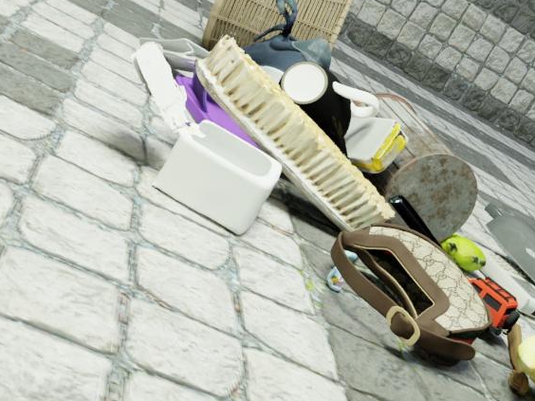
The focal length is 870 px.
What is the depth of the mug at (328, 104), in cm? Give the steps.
Opposite edges: (279, 82), (345, 144)
Actual span parallel to the image plane ≈ 10.3 cm
Span in pixels = √((345 - 279)² + (144 - 82)²) = 91 px
Distance from the camera = focal length · actual span / span in pixels = 870 · 10.3 / 91 = 98.5 cm
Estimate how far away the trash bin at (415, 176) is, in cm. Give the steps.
Opposite edges: (375, 93), (475, 199)
Actual span parallel to the image plane ≈ 18.7 cm
Span in pixels = √((475 - 375)² + (199 - 93)²) = 146 px
Distance from the camera = focal length · actual span / span in pixels = 870 · 18.7 / 146 = 111.4 cm
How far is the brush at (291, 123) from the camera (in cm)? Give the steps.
Opposite edges: (209, 50), (376, 224)
Actual span parallel to the image plane ≈ 25.0 cm
Span in pixels = √((376 - 209)² + (224 - 50)²) = 241 px
Distance from the camera = focal length · actual span / span in pixels = 870 · 25.0 / 241 = 90.2 cm
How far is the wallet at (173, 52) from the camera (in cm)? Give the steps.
Opposite edges: (147, 37), (192, 72)
Actual span parallel to the image plane ≈ 7.4 cm
Span in pixels = √((192 - 147)² + (72 - 37)²) = 57 px
Distance from the camera = focal length · actual span / span in pixels = 870 · 7.4 / 57 = 112.9 cm
